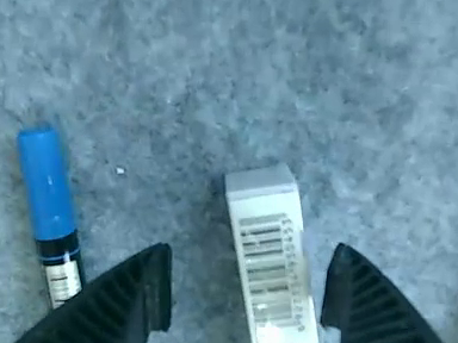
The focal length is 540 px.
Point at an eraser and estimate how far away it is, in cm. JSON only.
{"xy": [276, 299], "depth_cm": 12.3}
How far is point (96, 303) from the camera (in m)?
0.10
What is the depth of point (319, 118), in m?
0.13
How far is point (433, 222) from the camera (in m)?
0.13
